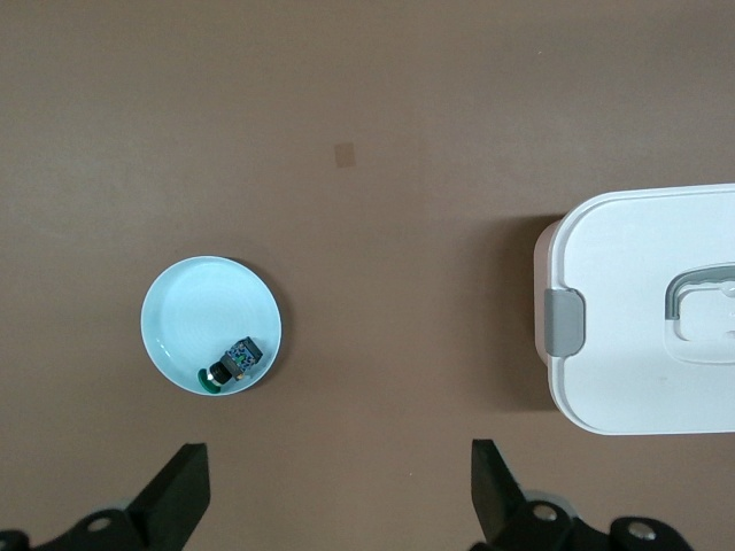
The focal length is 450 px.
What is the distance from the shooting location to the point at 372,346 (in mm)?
585

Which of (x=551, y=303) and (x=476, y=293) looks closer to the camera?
(x=551, y=303)

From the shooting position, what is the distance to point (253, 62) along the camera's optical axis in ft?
1.785

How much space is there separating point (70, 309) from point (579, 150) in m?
0.693

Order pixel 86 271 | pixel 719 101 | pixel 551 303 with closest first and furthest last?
1. pixel 551 303
2. pixel 719 101
3. pixel 86 271

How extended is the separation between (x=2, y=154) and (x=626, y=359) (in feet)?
2.544

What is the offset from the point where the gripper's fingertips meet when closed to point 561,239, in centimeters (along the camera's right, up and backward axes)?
(18.6, 10.0, -24.5)

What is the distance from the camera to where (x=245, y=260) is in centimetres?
57.7

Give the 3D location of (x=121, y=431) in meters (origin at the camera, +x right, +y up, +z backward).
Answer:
(-0.350, -0.211, -0.618)

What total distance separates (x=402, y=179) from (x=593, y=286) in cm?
25.6

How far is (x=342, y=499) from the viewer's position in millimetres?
616

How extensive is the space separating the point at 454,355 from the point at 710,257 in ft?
0.964

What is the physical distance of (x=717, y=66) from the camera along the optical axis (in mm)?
520

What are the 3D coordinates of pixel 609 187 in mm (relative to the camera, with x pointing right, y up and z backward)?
(293, 114, -543)

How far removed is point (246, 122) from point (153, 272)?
0.760 feet

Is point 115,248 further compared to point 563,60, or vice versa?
point 115,248

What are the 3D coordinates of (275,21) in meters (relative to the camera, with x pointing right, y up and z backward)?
(-0.117, 0.315, -0.537)

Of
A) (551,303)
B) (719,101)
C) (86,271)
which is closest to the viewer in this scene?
(551,303)

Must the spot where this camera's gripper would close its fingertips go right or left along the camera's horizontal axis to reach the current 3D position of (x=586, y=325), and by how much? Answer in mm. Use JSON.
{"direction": "right", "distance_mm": 213}

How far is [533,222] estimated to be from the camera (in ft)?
1.816

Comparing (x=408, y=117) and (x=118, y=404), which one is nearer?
(x=408, y=117)

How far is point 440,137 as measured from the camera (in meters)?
0.545

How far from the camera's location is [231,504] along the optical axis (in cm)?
62.5

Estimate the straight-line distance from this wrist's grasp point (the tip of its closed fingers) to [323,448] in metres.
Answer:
0.476

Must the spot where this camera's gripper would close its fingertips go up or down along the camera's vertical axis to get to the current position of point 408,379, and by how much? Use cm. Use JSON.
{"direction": "down", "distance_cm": 6.8}

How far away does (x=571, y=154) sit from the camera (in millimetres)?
540

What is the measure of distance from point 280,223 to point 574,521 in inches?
20.12
